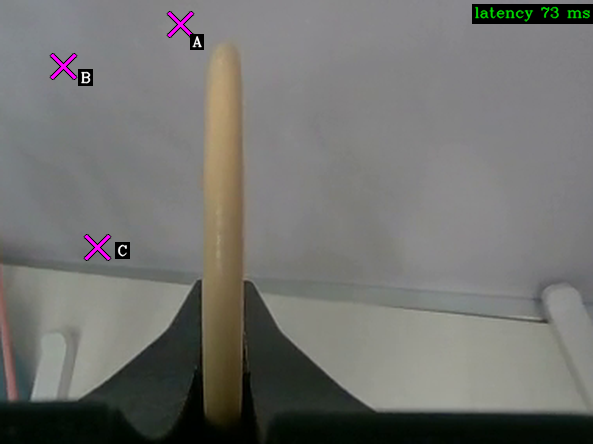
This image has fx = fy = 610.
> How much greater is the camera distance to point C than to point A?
around 27.4 centimetres
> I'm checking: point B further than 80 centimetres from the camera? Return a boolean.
false
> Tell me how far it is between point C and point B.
around 27.4 centimetres
